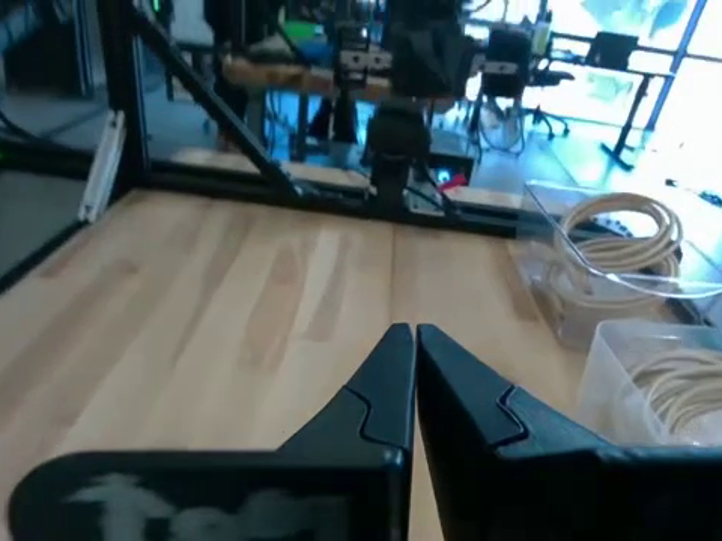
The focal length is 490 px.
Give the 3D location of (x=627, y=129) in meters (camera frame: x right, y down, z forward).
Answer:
(2.464, -1.298, 4.384)

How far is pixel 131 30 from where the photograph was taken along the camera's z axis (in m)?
0.590

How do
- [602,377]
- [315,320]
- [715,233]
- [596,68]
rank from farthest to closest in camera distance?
[596,68], [715,233], [315,320], [602,377]

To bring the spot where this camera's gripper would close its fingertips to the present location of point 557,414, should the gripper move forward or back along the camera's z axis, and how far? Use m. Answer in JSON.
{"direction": "back", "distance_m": 0.042}

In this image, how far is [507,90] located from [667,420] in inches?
12.77

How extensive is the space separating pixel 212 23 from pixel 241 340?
1613 mm

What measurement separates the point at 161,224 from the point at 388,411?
24.11 inches

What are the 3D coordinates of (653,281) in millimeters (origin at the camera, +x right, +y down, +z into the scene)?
(279, 11, 453)

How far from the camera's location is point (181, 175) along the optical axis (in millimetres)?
709

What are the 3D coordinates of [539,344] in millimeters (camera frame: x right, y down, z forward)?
(184, 77, 498)

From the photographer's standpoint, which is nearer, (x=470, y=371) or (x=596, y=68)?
(x=470, y=371)

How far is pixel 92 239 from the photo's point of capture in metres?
0.568

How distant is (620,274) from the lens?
1.673ft

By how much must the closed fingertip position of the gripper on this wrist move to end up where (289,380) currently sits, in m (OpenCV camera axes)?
(-0.074, 0.075, 0.307)

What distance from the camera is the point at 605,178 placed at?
3.669 metres

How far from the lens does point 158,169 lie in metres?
0.716

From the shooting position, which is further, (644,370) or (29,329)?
(29,329)

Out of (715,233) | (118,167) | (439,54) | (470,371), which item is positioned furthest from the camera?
(715,233)

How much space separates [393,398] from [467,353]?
0.94 inches

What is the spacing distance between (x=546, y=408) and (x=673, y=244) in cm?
55.4

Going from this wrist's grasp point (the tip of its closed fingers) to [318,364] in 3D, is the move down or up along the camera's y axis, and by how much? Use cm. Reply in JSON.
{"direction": "down", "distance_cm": 6.5}

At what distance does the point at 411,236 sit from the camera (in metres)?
0.676

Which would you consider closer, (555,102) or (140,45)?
(140,45)

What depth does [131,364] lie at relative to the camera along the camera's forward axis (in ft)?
1.344

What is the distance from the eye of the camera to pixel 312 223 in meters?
0.670

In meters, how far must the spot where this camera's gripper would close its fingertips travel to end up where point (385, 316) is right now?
0.402

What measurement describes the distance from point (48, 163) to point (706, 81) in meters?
5.095
